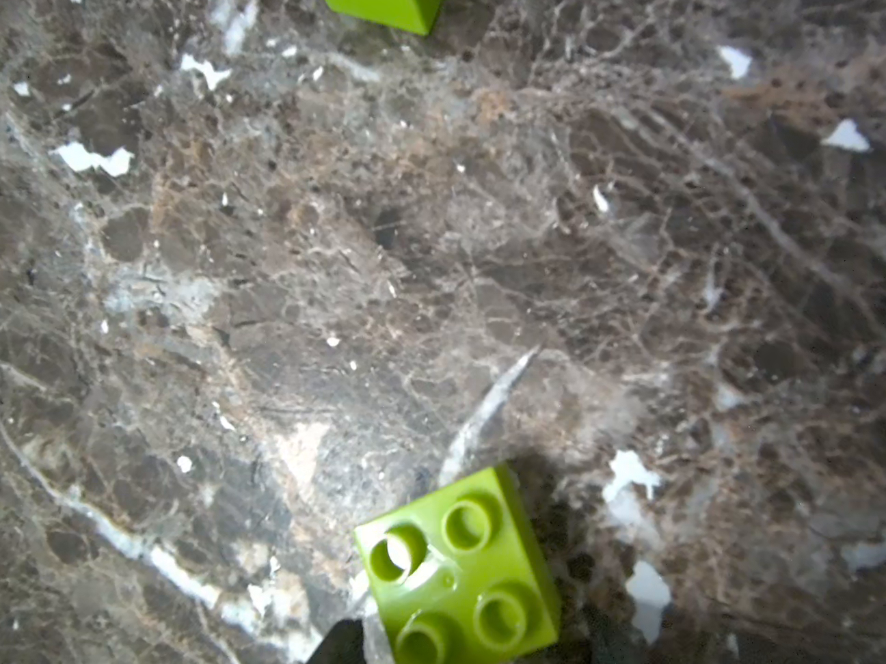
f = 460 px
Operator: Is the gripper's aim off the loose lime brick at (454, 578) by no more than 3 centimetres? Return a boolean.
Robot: true
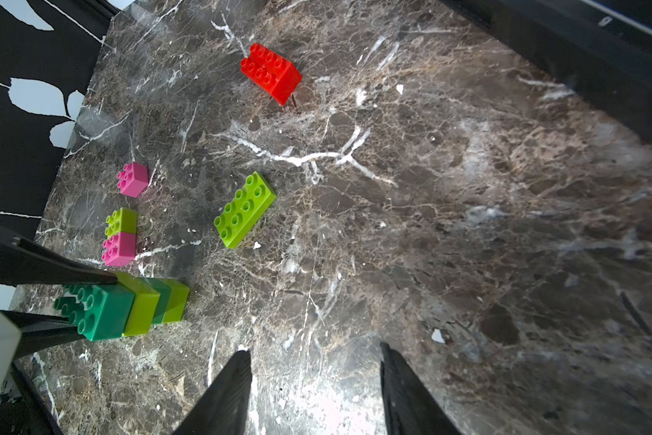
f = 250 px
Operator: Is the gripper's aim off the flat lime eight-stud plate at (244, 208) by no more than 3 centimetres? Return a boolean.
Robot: false
